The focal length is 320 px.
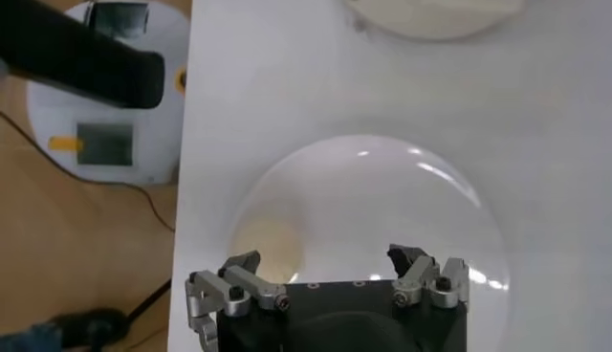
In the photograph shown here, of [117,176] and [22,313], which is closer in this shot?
[117,176]

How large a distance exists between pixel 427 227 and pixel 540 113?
20.1 cm

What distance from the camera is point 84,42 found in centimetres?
74.1

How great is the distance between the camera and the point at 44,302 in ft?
3.598

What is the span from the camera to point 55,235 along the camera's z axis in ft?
3.668

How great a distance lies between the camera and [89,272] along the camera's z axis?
1103 mm

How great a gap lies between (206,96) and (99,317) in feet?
3.437

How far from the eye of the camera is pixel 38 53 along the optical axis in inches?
26.14

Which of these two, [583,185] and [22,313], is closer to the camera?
[583,185]

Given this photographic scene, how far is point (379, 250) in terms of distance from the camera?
0.370 metres

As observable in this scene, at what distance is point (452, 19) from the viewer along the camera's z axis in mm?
392

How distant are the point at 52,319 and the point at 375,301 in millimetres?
1378

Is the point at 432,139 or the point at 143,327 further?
the point at 143,327

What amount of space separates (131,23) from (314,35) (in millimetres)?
851

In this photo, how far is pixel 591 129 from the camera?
38.2 cm

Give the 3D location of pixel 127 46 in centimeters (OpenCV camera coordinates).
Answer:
(-50.4, -36.9, 87.2)

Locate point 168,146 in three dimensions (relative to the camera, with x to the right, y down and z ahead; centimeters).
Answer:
(-40.5, -9.5, 91.0)

